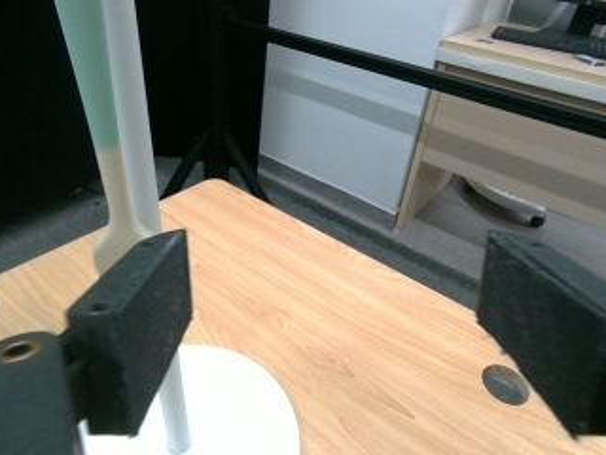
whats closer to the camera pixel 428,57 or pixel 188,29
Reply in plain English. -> Pixel 428,57 is closer to the camera.
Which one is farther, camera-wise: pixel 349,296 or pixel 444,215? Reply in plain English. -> Pixel 444,215, I'd say.
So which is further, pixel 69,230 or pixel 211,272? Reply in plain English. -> Pixel 69,230 is farther.
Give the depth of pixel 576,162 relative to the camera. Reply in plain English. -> Estimated at 121 cm.
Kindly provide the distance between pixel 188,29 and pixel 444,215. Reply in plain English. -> I'd say 130 cm.
